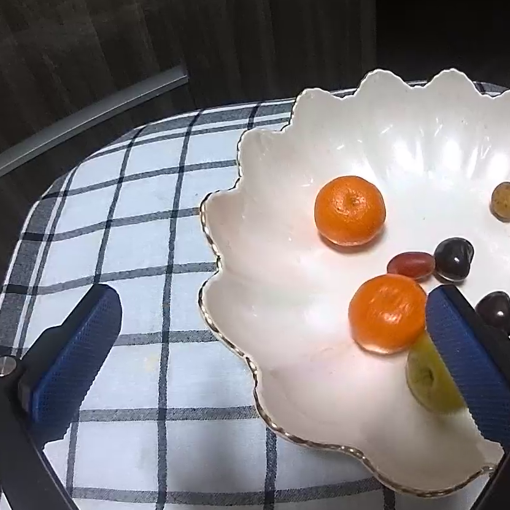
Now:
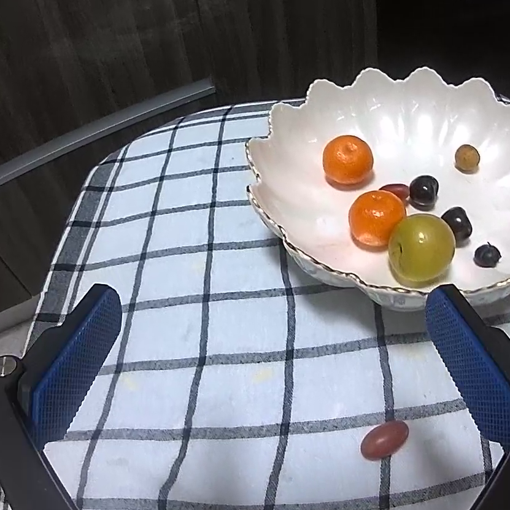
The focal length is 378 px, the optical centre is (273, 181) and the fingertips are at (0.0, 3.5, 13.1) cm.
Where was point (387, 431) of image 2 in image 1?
out of view
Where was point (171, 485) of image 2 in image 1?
out of view
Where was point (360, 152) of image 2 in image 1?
[367, 206]
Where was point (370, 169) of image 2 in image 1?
[381, 225]
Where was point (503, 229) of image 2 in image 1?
out of view
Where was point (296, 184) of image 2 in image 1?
[278, 251]
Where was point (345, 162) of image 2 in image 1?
[347, 220]
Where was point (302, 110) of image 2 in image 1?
[286, 135]
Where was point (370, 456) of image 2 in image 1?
out of view
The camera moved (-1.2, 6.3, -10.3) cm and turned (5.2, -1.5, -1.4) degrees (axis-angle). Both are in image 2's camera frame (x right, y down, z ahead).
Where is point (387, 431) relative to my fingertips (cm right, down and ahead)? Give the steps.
Match in image 1: out of view, so can't triangulate
Depth ≈ 16.8 cm
Right of the camera ≈ 6.3 cm
Down from the camera ≈ 13.8 cm
From the fingertips = (right, down, depth) - fingertips = (6.3, 13.8, 16.8) - (0.0, 3.5, 13.1) = (6.3, 10.3, 3.7) cm
Between the fingers? no
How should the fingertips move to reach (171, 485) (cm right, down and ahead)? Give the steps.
Match in image 1: out of view, so can't triangulate
Depth ≈ 16.2 cm
Right of the camera ≈ -6.0 cm
Down from the camera ≈ 17.9 cm
From the fingertips = (right, down, depth) - fingertips = (-6.0, 17.9, 16.2) - (0.0, 3.5, 13.1) = (-6.0, 14.4, 3.1) cm
Between the fingers? no
